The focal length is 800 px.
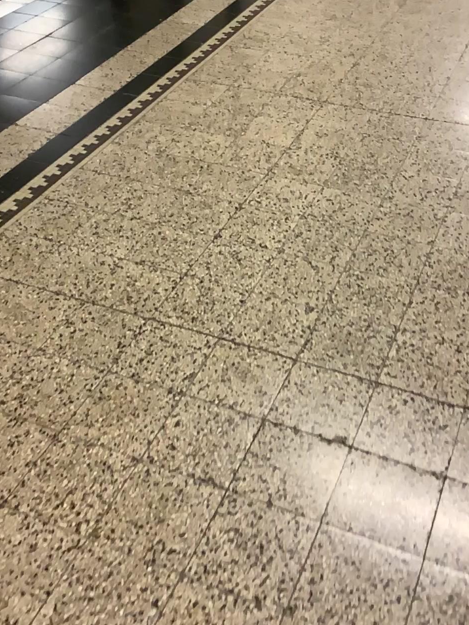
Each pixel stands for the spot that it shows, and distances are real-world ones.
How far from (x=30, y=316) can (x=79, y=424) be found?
0.43 metres

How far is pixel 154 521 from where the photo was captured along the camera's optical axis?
1607 mm

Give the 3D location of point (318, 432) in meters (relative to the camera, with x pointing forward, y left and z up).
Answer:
(1.77, -0.18, -0.26)

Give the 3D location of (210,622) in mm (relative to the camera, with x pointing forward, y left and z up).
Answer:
(1447, 42, -539)

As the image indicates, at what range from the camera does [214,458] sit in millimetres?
1723

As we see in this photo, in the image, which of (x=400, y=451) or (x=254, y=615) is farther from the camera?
(x=400, y=451)

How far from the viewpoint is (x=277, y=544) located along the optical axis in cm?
156

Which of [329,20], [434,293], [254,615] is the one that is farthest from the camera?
[329,20]

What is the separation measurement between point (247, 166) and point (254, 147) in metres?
0.14

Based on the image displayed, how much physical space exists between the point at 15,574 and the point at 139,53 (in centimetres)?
253

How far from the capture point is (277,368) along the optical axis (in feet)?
6.31

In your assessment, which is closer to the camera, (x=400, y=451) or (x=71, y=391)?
(x=400, y=451)

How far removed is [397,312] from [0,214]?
1264mm

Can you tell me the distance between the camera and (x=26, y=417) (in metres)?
1.83

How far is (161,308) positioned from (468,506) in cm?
91

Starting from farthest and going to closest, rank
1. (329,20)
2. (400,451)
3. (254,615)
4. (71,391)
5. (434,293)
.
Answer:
(329,20) → (434,293) → (71,391) → (400,451) → (254,615)

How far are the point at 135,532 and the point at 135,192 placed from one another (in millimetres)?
1281

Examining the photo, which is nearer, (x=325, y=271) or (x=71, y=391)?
(x=71, y=391)

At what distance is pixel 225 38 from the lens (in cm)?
360

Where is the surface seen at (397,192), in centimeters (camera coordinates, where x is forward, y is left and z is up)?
(253, -52, 38)

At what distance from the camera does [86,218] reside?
2.46m

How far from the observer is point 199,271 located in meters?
2.23

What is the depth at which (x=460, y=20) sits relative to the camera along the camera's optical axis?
374cm
